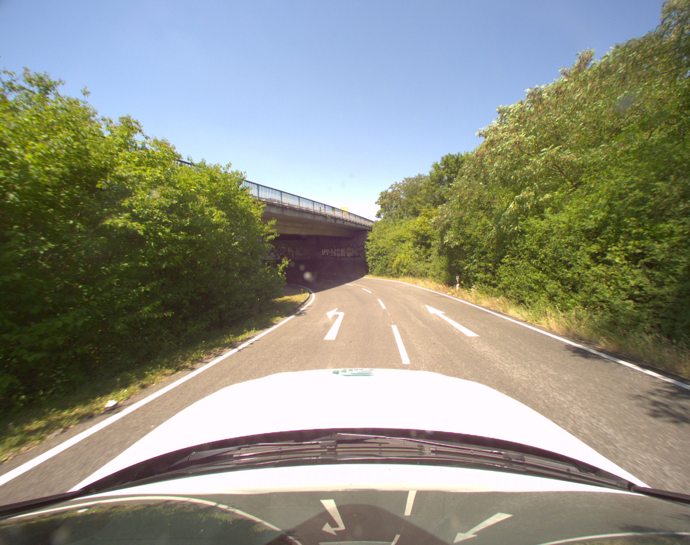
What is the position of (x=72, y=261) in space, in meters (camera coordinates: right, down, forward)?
(-4.89, -0.15, 4.55)

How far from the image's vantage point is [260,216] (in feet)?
35.9

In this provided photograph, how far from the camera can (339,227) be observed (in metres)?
31.0

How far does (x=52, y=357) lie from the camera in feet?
14.0

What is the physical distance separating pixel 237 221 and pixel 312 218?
12.3 meters

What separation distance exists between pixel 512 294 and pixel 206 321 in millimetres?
10118

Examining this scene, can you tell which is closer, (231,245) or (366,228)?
(231,245)

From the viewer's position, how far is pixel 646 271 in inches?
202

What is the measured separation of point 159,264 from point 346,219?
24.1 m

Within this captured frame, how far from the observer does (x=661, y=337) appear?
474 centimetres

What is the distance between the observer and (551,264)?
729 centimetres

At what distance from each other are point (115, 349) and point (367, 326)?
17.5 feet

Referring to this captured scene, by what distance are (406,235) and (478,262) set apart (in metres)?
17.5

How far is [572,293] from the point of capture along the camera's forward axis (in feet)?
22.0

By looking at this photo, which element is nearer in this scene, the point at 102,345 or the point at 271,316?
the point at 102,345

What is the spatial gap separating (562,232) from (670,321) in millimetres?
3434

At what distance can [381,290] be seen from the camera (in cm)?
1760

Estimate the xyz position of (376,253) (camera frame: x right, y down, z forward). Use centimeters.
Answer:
(297, -192, 2931)

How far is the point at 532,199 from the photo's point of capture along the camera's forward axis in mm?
8287

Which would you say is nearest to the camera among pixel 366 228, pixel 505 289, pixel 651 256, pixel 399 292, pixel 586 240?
pixel 651 256

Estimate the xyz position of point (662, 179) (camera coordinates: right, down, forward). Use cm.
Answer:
(617, -178, 509)

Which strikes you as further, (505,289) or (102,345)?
(505,289)

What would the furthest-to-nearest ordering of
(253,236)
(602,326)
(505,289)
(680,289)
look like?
(505,289), (253,236), (602,326), (680,289)
